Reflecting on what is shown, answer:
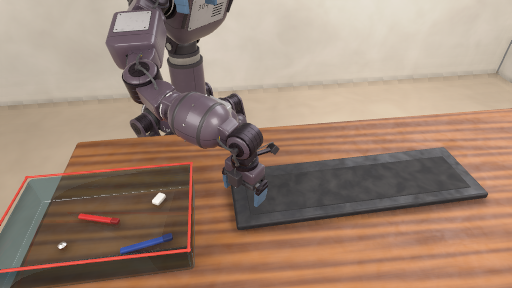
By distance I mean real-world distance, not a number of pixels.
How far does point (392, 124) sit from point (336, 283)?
71.0 cm

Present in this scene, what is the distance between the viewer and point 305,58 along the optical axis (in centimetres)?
288.3

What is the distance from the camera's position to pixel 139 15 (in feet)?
3.336

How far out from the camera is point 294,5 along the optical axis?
102.37 inches

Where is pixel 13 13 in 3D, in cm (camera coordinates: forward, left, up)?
(238.3, 170.4, 91.7)

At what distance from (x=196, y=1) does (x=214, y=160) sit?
1.915ft

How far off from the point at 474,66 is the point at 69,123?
3546mm

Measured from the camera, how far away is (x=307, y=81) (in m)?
3.022

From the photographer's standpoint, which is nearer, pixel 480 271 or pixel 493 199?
pixel 480 271

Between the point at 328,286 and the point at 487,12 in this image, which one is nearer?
the point at 328,286

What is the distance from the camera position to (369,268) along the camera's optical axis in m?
0.798

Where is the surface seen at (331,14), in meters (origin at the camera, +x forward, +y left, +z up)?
(2.680, -0.597, 1.024)

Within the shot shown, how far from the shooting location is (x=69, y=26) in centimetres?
248.3

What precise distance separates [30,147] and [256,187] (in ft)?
7.137

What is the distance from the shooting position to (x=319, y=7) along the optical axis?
263.4 centimetres

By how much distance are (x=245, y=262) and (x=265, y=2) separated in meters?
2.211

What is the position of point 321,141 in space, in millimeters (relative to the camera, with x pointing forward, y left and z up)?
(1185, -229, 9)

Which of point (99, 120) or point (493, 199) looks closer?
point (493, 199)

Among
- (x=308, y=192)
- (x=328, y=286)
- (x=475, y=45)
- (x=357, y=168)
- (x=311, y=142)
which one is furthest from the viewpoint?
(x=475, y=45)

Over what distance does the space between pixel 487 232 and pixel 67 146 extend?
2430mm

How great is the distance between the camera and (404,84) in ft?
10.026

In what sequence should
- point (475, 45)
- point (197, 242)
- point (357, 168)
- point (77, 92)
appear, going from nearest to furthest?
1. point (197, 242)
2. point (357, 168)
3. point (77, 92)
4. point (475, 45)

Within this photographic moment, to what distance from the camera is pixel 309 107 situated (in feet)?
9.036
